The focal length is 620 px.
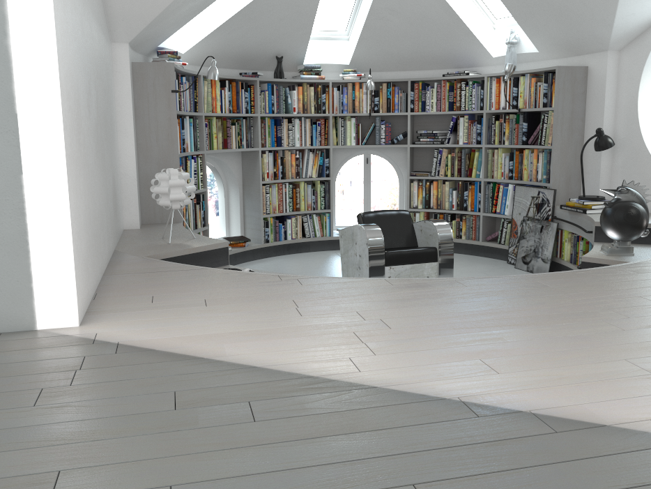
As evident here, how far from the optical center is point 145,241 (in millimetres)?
4501

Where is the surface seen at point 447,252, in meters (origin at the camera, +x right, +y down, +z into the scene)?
(1.08, 0.07, 5.46)

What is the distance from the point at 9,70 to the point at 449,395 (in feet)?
6.48

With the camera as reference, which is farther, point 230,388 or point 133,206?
point 133,206

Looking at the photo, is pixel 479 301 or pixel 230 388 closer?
pixel 230 388

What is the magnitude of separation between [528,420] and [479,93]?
5.78 meters

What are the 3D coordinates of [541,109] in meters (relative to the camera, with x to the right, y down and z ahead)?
(2.19, -1.37, 6.29)

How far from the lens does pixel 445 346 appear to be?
2.28 metres

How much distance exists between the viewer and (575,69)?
6.07 m

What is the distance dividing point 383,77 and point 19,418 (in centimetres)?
663

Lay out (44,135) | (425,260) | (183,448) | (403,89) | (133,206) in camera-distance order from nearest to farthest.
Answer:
1. (183,448)
2. (44,135)
3. (133,206)
4. (425,260)
5. (403,89)

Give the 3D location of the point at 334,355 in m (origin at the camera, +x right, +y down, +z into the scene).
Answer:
(0.03, 0.39, 2.20)

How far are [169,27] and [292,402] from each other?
4354 millimetres

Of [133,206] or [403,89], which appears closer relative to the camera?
[133,206]

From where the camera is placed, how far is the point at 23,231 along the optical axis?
2.43m

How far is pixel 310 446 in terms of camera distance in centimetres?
157

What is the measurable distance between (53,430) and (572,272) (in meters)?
2.73

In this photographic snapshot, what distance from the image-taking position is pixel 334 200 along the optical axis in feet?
26.4

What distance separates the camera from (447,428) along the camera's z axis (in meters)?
1.66

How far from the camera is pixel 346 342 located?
2.33 metres

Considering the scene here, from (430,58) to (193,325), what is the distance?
567cm

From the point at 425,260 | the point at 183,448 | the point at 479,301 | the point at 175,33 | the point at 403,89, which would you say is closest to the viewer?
the point at 183,448

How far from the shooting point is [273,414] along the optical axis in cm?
175
